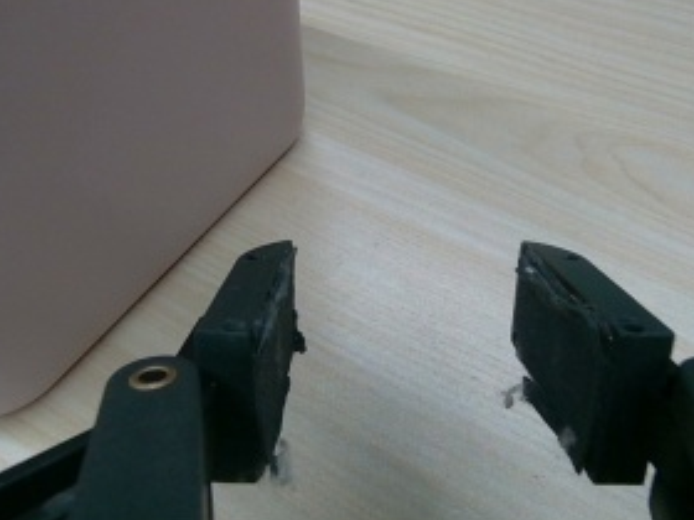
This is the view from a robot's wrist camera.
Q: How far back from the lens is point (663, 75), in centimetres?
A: approx. 22.1 cm
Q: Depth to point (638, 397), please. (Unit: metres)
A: approx. 0.072 m
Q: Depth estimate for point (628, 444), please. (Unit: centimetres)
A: approx. 7.5 cm
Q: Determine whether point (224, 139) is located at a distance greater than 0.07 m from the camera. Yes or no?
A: yes
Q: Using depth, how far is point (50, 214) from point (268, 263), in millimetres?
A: approx. 56 mm
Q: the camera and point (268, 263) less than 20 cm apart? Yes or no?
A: yes
